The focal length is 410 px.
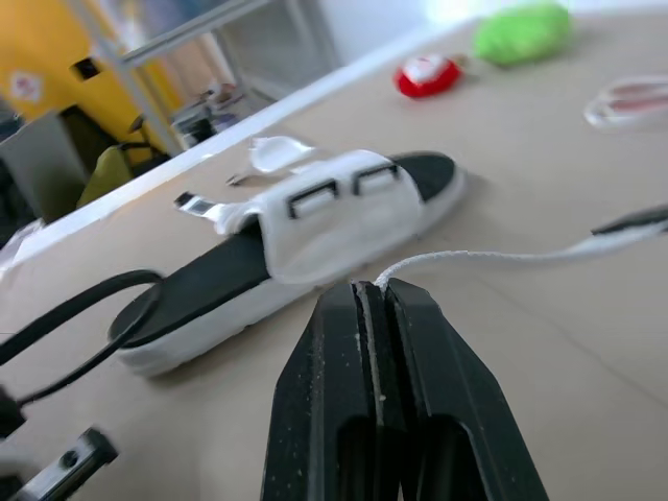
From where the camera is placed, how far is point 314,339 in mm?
70

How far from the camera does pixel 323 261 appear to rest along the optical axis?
256 millimetres

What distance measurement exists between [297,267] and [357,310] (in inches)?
7.08

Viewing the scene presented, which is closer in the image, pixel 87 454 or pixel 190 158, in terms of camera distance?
pixel 87 454

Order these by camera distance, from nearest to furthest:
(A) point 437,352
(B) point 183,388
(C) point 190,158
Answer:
(A) point 437,352
(B) point 183,388
(C) point 190,158

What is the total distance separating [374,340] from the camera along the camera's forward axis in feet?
0.229

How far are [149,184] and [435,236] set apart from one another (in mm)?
517

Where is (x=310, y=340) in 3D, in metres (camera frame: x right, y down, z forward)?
(-0.004, 0.015, 0.071)

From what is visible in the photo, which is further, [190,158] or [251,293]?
[190,158]

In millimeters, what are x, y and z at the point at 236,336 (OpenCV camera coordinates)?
(-64, 54, 264)

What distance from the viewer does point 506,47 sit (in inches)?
17.57

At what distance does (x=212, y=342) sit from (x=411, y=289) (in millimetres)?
190

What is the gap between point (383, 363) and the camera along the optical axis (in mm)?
66

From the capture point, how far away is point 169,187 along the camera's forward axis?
1.919 feet

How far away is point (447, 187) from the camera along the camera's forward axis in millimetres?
279

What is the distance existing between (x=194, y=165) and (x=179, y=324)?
452mm

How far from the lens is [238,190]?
0.474 meters

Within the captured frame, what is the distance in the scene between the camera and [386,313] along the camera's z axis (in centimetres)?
7.8

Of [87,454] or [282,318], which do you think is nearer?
[87,454]

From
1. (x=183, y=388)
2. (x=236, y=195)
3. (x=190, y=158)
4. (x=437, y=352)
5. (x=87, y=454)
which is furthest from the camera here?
(x=190, y=158)

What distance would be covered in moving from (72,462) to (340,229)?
176 millimetres

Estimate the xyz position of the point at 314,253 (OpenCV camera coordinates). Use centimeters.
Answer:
(-1.3, 0.0, 25.4)

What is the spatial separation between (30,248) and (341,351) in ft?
2.341
